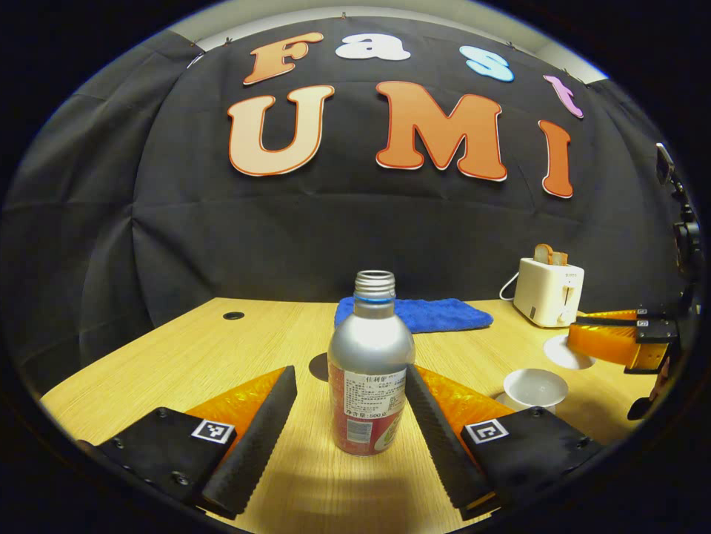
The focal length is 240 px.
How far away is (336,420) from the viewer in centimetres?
15.2

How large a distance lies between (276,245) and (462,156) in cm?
54.3

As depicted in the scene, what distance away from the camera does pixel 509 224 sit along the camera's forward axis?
0.565m

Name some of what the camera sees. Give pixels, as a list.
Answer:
- lidless white teacup [533,388]
- uncapped metal water bottle [369,363]

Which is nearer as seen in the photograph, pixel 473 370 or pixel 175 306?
pixel 473 370

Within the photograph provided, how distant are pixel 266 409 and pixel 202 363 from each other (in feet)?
0.989

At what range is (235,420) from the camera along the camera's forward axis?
0.071 meters

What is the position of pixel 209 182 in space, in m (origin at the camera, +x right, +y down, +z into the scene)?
(-0.394, -0.264, 0.520)

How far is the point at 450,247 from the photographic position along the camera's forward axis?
1.899ft

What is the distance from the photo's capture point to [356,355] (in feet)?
0.429

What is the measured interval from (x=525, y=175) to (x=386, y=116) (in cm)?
44.7

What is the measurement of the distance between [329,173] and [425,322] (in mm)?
437

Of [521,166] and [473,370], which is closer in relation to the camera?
[473,370]

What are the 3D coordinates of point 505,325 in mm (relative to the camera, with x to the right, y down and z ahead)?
(342, 148, 446)

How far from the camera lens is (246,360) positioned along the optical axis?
0.323 m

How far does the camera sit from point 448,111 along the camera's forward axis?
1.518 feet

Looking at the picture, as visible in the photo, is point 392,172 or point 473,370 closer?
point 473,370

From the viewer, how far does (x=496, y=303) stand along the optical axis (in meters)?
0.596
